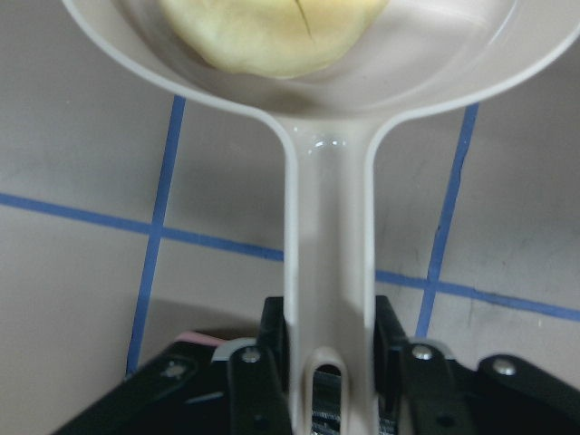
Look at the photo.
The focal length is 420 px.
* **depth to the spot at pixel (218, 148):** 34.8 cm
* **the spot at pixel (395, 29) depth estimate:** 19.7 cm
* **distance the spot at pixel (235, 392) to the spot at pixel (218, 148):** 27.8 cm
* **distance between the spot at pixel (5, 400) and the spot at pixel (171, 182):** 23.6 cm
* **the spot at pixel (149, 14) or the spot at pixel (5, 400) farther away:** the spot at pixel (5, 400)
